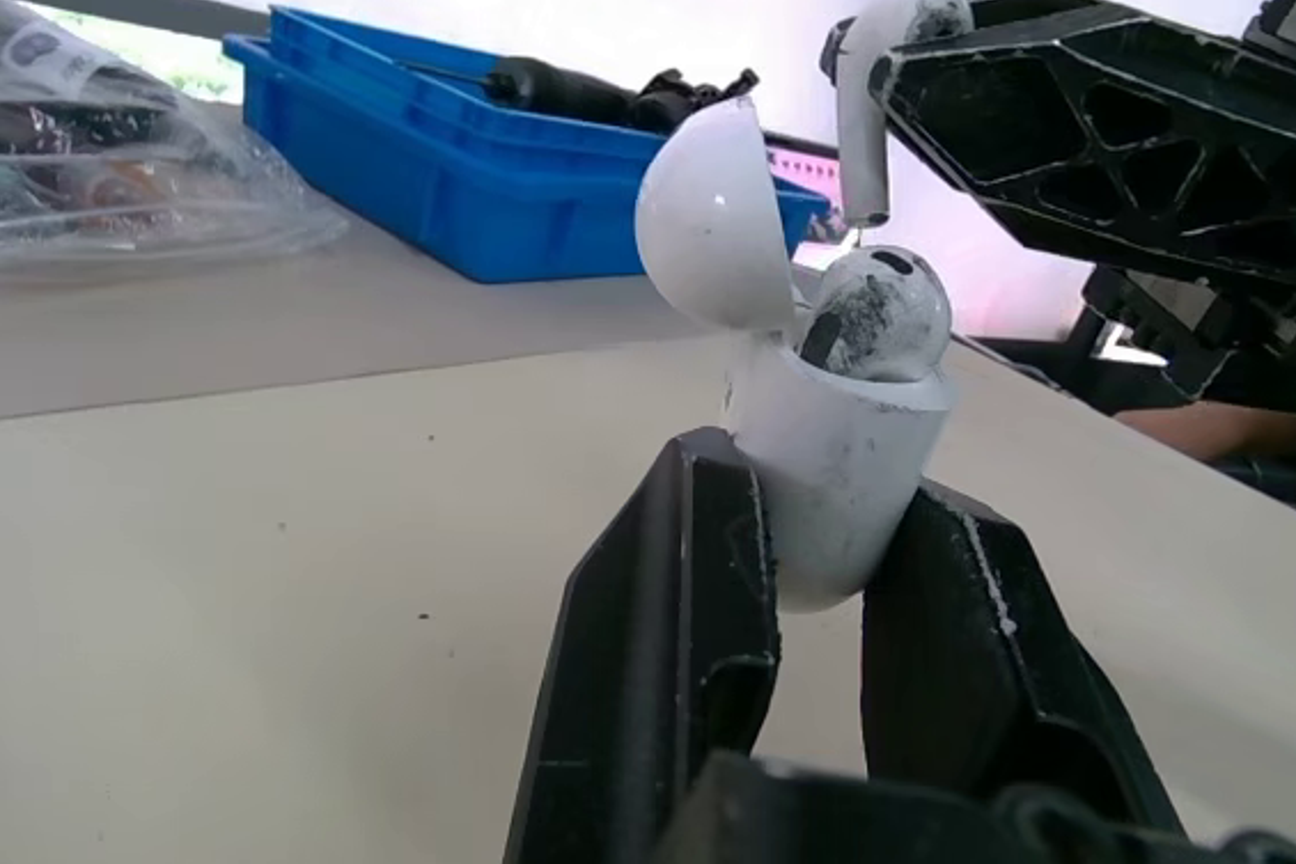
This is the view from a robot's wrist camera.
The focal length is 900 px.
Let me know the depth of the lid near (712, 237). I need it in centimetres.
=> ~7.2 cm.
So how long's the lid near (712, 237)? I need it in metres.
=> ~0.018 m.
